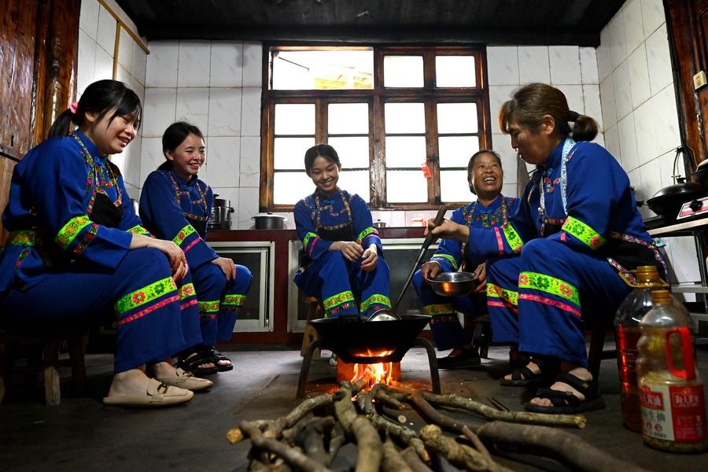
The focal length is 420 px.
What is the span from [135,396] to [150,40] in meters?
4.09

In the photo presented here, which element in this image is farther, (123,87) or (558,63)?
(558,63)

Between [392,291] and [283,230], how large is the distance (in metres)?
1.03

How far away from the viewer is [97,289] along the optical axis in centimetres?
143

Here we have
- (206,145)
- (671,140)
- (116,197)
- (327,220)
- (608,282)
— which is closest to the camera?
(608,282)

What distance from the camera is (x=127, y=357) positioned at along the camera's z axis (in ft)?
4.64

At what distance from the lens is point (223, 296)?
2.29m

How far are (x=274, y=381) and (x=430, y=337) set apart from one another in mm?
1814

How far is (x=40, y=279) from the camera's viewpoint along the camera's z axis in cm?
140

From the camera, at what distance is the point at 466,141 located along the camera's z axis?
4.38 meters

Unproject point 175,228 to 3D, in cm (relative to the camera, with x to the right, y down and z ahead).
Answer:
(-90, -4, 213)

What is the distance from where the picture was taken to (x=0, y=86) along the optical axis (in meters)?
2.37

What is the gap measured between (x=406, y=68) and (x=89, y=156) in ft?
12.0

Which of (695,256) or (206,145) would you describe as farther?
(206,145)

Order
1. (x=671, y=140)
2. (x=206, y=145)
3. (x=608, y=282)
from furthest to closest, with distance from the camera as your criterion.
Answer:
(x=206, y=145) → (x=671, y=140) → (x=608, y=282)

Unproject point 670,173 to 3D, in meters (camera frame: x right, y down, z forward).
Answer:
(2.47, -0.49, 3.31)

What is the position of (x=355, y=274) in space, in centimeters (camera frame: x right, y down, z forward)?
(1, 22, 235)

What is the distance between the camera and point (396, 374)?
71.5 inches

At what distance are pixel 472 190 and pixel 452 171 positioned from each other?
1819 mm

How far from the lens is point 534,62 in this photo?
4.43m

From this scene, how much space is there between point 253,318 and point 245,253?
21.0 inches

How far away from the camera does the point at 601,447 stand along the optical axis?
0.96 metres

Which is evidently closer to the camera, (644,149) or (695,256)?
(695,256)
